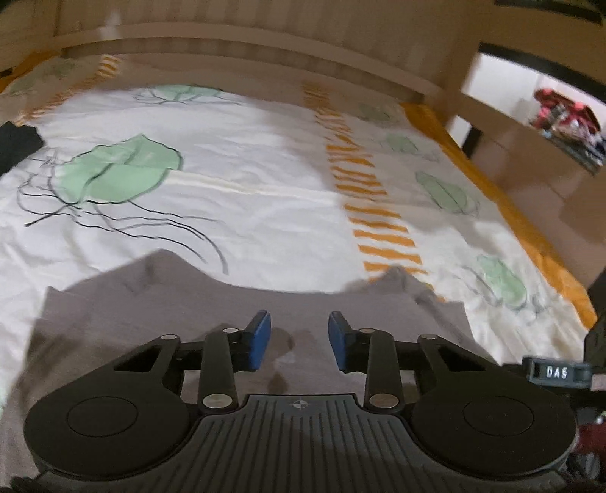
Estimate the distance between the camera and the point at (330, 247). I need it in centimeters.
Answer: 34.4 cm.
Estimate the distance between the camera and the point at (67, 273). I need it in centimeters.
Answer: 20.8 cm.
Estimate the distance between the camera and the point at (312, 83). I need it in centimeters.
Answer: 94.0 cm.
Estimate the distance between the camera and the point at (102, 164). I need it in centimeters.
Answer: 34.5 cm.
